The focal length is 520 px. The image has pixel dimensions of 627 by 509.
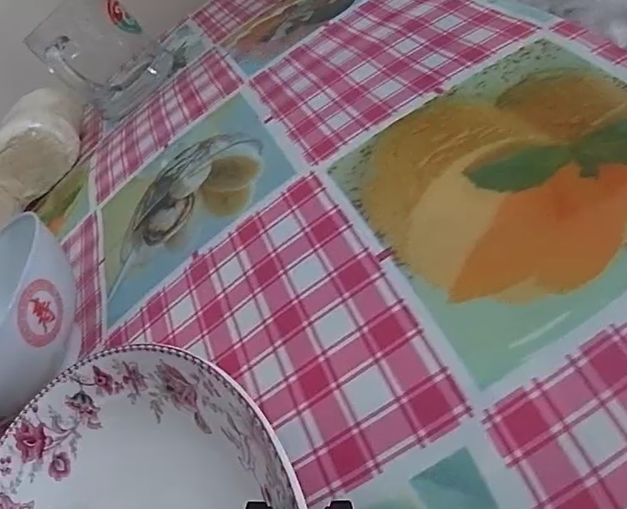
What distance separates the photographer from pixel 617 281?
11.7 cm

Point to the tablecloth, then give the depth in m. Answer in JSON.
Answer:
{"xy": [622, 379], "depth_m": 0.102}

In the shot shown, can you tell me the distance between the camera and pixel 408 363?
0.135 metres

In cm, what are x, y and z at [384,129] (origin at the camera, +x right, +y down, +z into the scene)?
(2.8, -5.2, 20.3)

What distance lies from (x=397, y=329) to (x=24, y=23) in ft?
1.936

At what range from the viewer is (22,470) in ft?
0.552

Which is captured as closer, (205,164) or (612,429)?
(612,429)

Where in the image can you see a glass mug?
(94,43)

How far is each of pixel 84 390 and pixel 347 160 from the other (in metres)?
0.131

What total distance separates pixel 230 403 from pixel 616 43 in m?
0.199

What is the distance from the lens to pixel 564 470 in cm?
9.6

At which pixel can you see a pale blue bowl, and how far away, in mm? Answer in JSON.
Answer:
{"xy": [4, 328], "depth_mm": 171}

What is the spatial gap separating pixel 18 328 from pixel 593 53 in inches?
9.87

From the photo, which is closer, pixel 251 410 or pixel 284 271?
pixel 251 410

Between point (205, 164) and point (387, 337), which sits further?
point (205, 164)

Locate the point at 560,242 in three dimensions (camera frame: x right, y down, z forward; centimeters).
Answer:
(6.9, -0.6, 13.3)

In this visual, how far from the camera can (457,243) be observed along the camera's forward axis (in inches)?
5.94

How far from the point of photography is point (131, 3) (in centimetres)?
53.6

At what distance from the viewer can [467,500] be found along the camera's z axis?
10.4 cm

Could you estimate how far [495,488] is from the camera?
10.2cm
